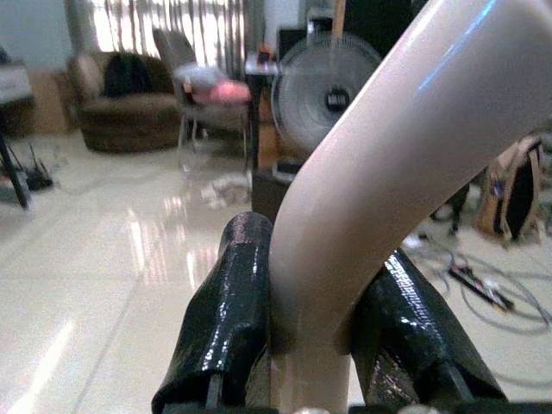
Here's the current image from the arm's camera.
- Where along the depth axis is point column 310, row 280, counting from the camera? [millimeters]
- Approximately 64 millimeters
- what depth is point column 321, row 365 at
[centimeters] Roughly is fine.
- Approximately 8 centimeters
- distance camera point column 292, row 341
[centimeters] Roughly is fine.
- Approximately 7 centimeters
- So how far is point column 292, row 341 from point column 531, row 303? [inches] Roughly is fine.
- Approximately 54 inches
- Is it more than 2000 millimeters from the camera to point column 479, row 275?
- No
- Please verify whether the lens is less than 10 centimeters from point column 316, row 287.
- Yes
